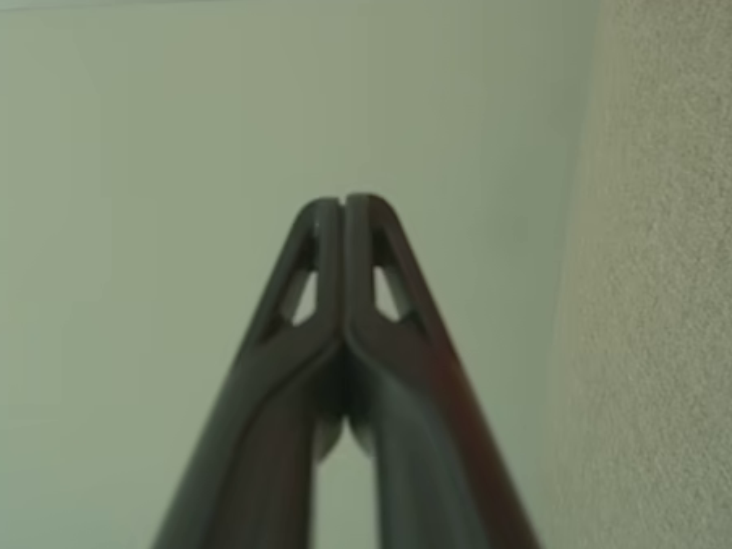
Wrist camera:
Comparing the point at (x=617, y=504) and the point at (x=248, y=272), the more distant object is the point at (x=248, y=272).
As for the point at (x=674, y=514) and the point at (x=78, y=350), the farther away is the point at (x=78, y=350).
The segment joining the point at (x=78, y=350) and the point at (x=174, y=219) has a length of 17.2 centimeters.
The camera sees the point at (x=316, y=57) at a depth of 59.7 centimeters.
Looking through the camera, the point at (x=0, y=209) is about 64.4 centimeters away.
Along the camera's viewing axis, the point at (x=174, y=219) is 66.9 centimeters out.
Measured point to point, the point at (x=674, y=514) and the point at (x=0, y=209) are 55.4 centimeters apart.
